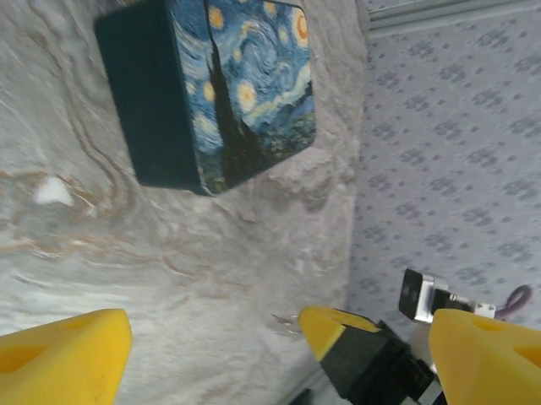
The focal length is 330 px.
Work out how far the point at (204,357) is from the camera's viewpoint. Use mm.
The point at (204,357) has a depth from the camera of 339 millimeters.

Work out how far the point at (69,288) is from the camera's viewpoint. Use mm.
The point at (69,288) has a depth from the camera of 220 millimeters.

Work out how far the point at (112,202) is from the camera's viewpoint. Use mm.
The point at (112,202) has a depth from the camera of 241 millimeters.

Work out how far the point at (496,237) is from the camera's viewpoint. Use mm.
The point at (496,237) has a depth from the camera of 625 millimeters.

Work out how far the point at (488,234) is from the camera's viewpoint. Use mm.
The point at (488,234) has a depth from the camera of 633 millimeters.

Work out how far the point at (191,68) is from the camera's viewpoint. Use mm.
The point at (191,68) has a depth from the camera of 197 millimeters.

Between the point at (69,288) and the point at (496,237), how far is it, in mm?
The point at (69,288) lies at a distance from the point at (496,237) of about 691 millimeters.

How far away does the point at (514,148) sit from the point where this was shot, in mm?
The point at (514,148) sits 616 millimeters from the camera.

